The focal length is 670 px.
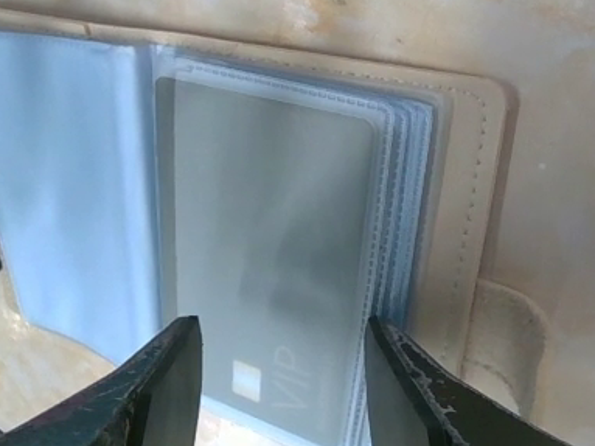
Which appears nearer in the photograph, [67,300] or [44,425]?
[44,425]

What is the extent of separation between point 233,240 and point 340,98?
46 millimetres

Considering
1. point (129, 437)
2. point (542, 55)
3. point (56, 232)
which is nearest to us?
point (129, 437)

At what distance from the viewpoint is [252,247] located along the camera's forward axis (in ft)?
0.527

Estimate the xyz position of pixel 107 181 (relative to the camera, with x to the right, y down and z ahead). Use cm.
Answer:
(-5.0, -1.1, 17.7)

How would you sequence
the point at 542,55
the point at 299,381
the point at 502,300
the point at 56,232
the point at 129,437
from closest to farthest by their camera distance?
the point at 129,437
the point at 542,55
the point at 502,300
the point at 299,381
the point at 56,232

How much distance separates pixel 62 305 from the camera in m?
0.210

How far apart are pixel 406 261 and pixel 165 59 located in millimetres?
72

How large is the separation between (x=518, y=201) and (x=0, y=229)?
15.7cm

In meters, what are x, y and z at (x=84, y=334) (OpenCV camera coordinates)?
(-0.067, 0.035, 0.212)

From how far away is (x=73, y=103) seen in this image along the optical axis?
17.3 centimetres

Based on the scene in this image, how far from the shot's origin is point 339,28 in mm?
137

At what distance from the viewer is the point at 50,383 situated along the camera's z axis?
246mm

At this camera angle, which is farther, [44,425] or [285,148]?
[285,148]

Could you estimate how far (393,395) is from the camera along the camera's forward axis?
10.6 centimetres

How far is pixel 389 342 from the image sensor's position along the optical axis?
0.401 ft

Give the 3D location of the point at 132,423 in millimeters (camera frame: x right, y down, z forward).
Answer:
(-22, 26, 88)

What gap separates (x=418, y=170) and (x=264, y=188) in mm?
36

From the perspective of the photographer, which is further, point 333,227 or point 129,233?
point 129,233

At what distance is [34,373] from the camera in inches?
9.78

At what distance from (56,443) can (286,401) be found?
10.0 cm

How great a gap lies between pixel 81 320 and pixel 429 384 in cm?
14.0

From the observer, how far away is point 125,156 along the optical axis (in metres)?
0.170
